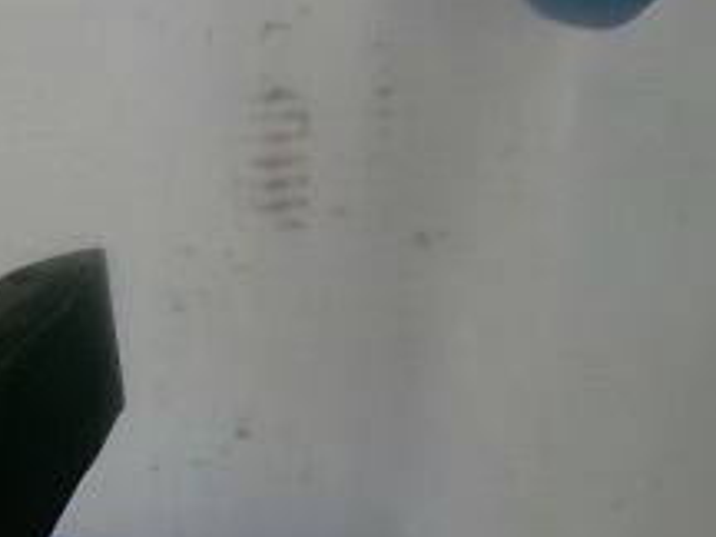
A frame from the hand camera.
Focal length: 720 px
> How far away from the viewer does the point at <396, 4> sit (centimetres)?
34.8 cm
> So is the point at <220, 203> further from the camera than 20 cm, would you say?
yes
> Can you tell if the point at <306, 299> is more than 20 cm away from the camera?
yes
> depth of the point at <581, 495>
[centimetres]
36.2 cm
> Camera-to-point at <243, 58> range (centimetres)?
36.5 cm
